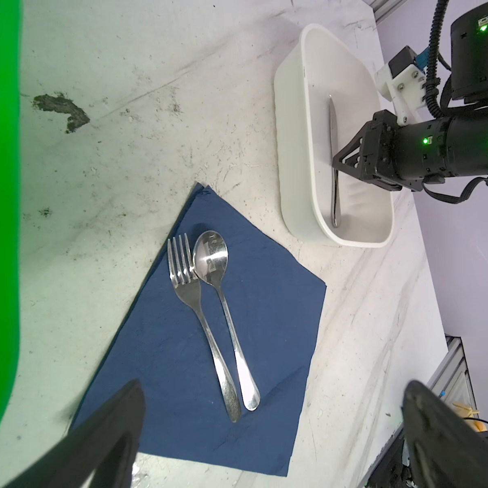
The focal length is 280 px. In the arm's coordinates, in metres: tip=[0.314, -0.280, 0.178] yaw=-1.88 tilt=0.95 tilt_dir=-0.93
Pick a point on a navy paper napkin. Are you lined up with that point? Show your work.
Navy paper napkin: at (160, 353)
Where the gripper would land if lowered straight down: (144, 355)
Error right in the image ≈ 0.012 m
Error up in the image ≈ 0.001 m
Image right, in the arm's axes = (cos(yaw), sin(yaw)) = (cos(-1.88), sin(-1.88)) = (-0.304, -0.953)
Image up, in the arm's axes = (-sin(yaw), cos(yaw)) = (0.953, -0.304)
Move = error right × image right + error up × image up = 0.012 × (-0.304, -0.953) + 0.001 × (0.953, -0.304) = (-0.003, -0.012) m
New position = tip + move = (0.314, -0.280) + (-0.003, -0.012) = (0.311, -0.292) m
Length of the move = √((-0.003)² + (-0.012)²) = 0.012 m
Lined up (within 0.02 m)? 0.012 < 0.02, so yes
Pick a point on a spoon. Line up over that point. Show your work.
Spoon: at (209, 246)
Where the gripper would land if lowered straight down: (144, 355)
Error right in the image ≈ 0.039 m
Error up in the image ≈ 0.083 m
Image right, in the arm's axes = (cos(yaw), sin(yaw)) = (cos(-1.88), sin(-1.88)) = (-0.304, -0.953)
Image up, in the arm's axes = (-sin(yaw), cos(yaw)) = (0.953, -0.304)
Move = error right × image right + error up × image up = 0.039 × (-0.304, -0.953) + 0.083 × (0.953, -0.304) = (0.067, -0.062) m
New position = tip + move = (0.314, -0.280) + (0.067, -0.062) = (0.381, -0.342) m
Length of the move = √(0.067² + (-0.062)²) = 0.091 m
Lined up before moving (within 0.02 m)? 0.091 ≥ 0.02, so no
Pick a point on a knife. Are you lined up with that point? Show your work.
Knife: at (331, 107)
Where the gripper would land if lowered straight down: (144, 355)
Error right in the image ≈ 0.230 m
Error up in the image ≈ 0.316 m
Image right, in the arm's axes = (cos(yaw), sin(yaw)) = (cos(-1.88), sin(-1.88)) = (-0.304, -0.953)
Image up, in the arm's axes = (-sin(yaw), cos(yaw)) = (0.953, -0.304)
Move = error right × image right + error up × image up = 0.230 × (-0.304, -0.953) + 0.316 × (0.953, -0.304) = (0.231, -0.315) m
New position = tip + move = (0.314, -0.280) + (0.231, -0.315) = (0.545, -0.595) m
Length of the move = √(0.231² + (-0.315)²) = 0.391 m
Lined up (within 0.02 m)? 0.391 ≥ 0.02, so no
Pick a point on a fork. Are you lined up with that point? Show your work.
Fork: at (185, 280)
Where the gripper would land if lowered straight down: (144, 355)
Error right in the image ≈ 0.025 m
Error up in the image ≈ 0.055 m
Image right, in the arm's axes = (cos(yaw), sin(yaw)) = (cos(-1.88), sin(-1.88)) = (-0.304, -0.953)
Image up, in the arm's axes = (-sin(yaw), cos(yaw)) = (0.953, -0.304)
Move = error right × image right + error up × image up = 0.025 × (-0.304, -0.953) + 0.055 × (0.953, -0.304) = (0.045, -0.041) m
New position = tip + move = (0.314, -0.280) + (0.045, -0.041) = (0.359, -0.321) m
Length of the move = √(0.045² + (-0.041)²) = 0.061 m
Lined up (within 0.02 m)? 0.061 ≥ 0.02, so no
